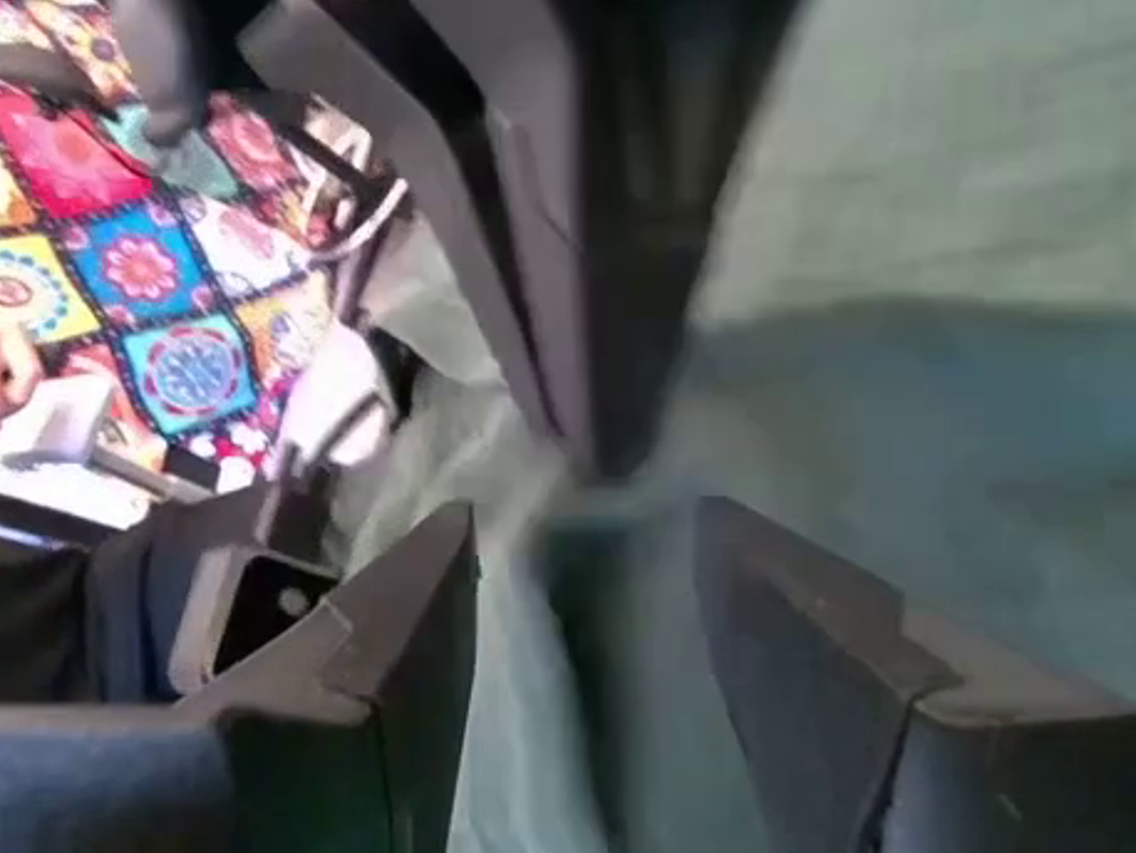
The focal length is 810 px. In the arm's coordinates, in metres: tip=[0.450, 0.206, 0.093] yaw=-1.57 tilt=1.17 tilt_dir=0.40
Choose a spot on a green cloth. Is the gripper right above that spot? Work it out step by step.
Green cloth: at (990, 390)
Going straight down, the gripper lands at: (840, 690)
Error right in the picture ≈ 0.046 m
Error up in the picture ≈ 0.049 m
Picture right, in the arm's axes = (cos(yaw), sin(yaw)) = (cos(-1.57), sin(-1.57)) = (0.001, -1.000)
Picture up, in the arm's axes = (-sin(yaw), cos(yaw)) = (1.000, 0.001)
Move = error right · picture right + error up · picture up = 0.046 · (0.001, -1.000) + 0.049 · (1.000, 0.001) = (0.049, -0.046) m
New position = tip + move = (0.450, 0.206) + (0.049, -0.046) = (0.499, 0.160) m
Length of the move = √(0.049² + (-0.046)²) = 0.067 m
Lined up (within 0.02 m)? 0.067 ≥ 0.02, so no
